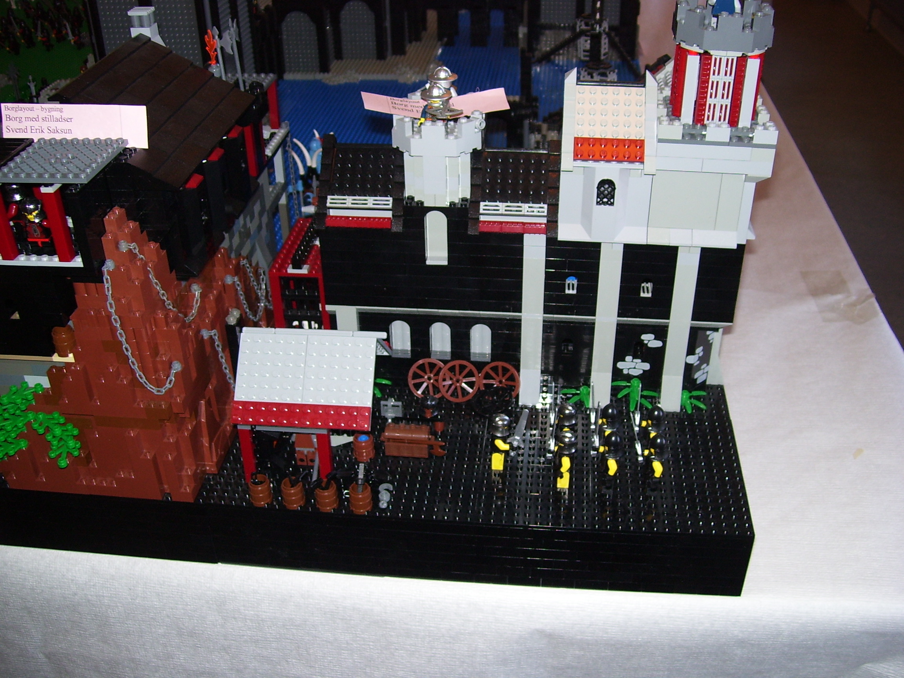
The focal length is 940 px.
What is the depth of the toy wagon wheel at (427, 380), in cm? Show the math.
Opposite edges: (425, 358), (425, 396)
Physical size: about 3.0 cm
Apparent size = 396 - 358 = 38 px
Distance from the camera = focal length * physical size / apparent size = 940 * 3.0 / 38 = 74.2 cm
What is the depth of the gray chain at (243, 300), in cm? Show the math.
Opposite edges: (226, 274), (258, 320)
Physical size: about 4.4 cm
Apparent size = sqrt((258 - 226)^2 + (320 - 274)^2) = 56 px
Distance from the camera = focal length * physical size / apparent size = 940 * 4.4 / 56 = 73.9 cm
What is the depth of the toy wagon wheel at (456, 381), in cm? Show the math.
Opposite edges: (458, 359), (458, 402)
Physical size: about 3.4 cm
Apparent size = 402 - 359 = 43 px
Distance from the camera = focal length * physical size / apparent size = 940 * 3.4 / 43 = 74.3 cm
